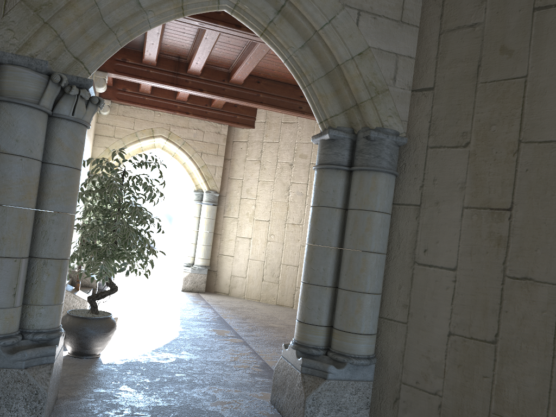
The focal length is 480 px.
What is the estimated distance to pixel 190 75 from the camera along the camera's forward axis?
21.5 ft

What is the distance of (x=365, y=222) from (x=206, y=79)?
4.64m

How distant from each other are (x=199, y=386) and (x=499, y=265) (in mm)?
2056

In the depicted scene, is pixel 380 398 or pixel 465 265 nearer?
pixel 465 265

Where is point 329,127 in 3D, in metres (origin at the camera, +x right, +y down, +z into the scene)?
(0.31, -0.62, 2.86)

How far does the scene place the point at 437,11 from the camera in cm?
281

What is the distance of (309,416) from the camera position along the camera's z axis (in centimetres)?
262

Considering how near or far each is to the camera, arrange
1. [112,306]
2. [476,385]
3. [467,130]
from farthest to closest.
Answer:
1. [112,306]
2. [467,130]
3. [476,385]

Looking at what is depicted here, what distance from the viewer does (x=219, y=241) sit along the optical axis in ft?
27.9

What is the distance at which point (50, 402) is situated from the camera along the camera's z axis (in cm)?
238

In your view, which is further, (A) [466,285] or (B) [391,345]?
(B) [391,345]

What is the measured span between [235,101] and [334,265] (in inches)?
180

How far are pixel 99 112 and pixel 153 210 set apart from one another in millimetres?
2673

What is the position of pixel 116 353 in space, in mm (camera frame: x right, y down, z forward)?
(-1291, 978, 3845)

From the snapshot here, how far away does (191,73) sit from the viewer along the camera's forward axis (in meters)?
6.49

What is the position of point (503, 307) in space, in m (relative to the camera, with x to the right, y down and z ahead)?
(1.12, 0.38, 2.40)

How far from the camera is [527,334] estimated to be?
90.9 inches

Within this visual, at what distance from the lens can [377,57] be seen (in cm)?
274

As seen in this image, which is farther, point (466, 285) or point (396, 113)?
point (396, 113)

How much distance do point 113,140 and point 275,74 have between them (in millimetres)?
2952

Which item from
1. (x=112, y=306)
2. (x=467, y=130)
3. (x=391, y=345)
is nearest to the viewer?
(x=467, y=130)

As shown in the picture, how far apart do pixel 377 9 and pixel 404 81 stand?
0.43 metres

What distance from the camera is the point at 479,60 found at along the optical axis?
261 cm
